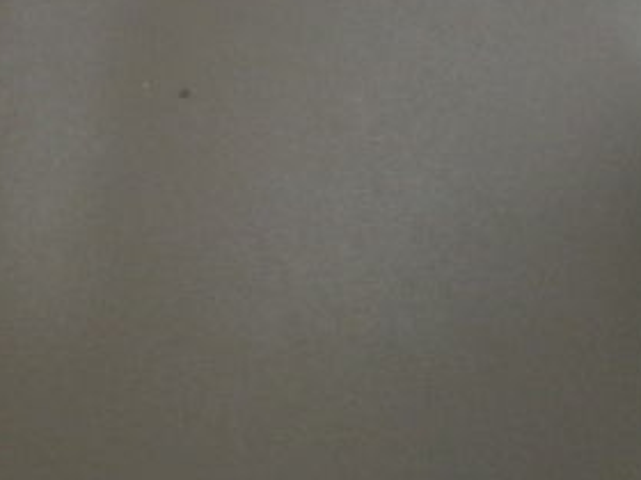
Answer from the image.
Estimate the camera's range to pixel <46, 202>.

302mm

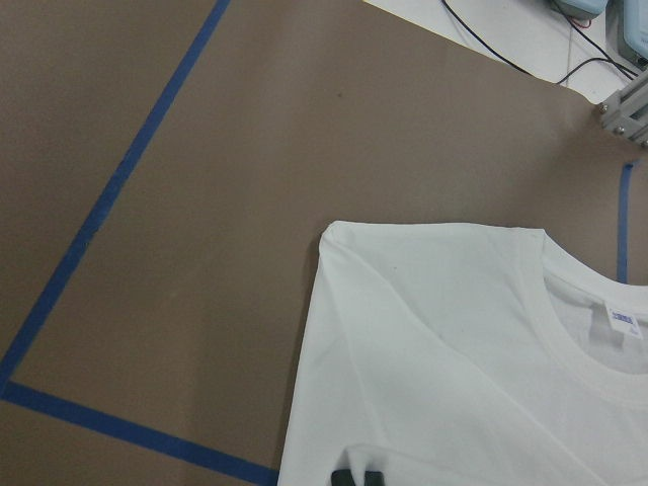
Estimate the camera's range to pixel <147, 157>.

330mm

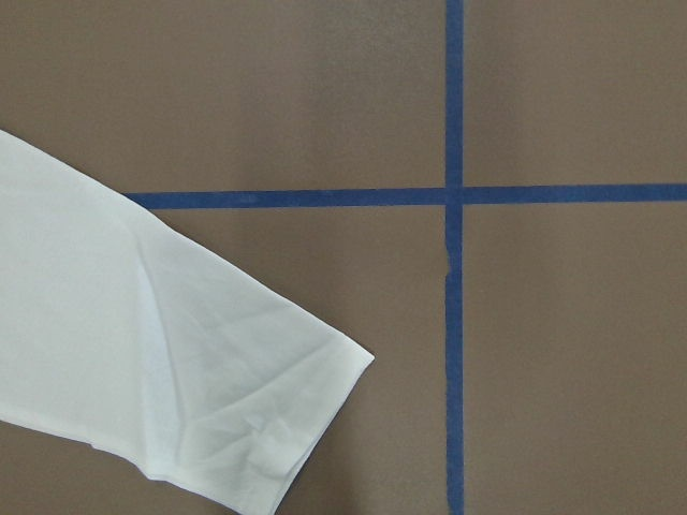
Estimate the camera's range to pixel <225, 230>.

297mm

